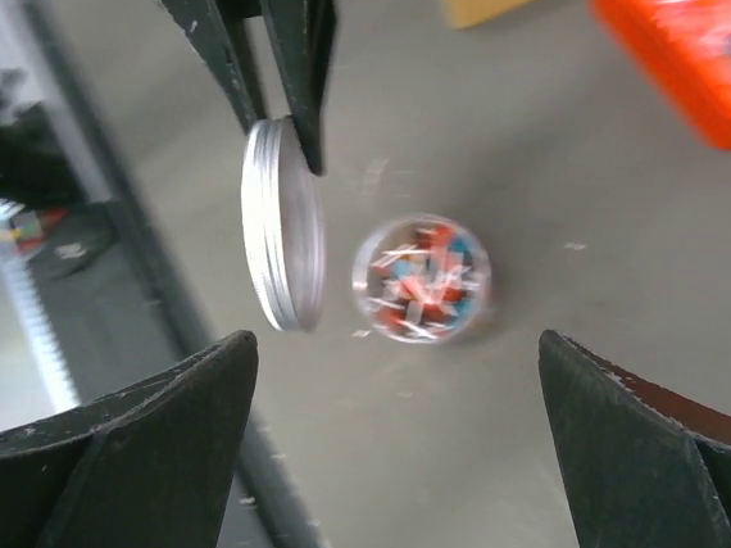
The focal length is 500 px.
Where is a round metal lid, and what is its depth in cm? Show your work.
Pixel: (284, 223)
Edges: (273, 121), (293, 330)
Span in pixels = √((293 - 273)² + (330 - 121)²) = 210 px
Physical span ≈ 7.9 cm
Distance = focal length · physical span / span in pixels = 500 · 7.9 / 210 = 18.8 cm
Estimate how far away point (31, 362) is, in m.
0.487
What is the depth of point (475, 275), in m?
0.362
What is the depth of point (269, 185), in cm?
17.8
